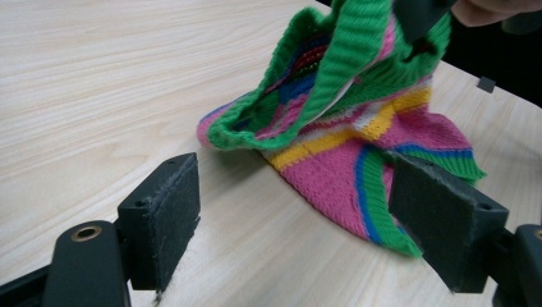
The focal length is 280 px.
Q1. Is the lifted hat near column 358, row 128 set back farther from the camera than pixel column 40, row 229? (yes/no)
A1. Yes.

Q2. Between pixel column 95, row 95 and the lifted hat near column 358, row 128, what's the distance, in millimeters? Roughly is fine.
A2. About 210 mm.

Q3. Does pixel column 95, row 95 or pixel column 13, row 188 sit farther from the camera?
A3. Pixel column 95, row 95.

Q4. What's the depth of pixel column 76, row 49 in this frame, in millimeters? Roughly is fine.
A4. About 257 mm.

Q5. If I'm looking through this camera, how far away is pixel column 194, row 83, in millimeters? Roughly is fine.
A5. About 258 mm.

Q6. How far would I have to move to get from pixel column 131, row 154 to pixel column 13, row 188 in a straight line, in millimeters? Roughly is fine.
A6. About 62 mm.

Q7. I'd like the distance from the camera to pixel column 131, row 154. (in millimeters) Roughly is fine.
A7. About 187 mm.

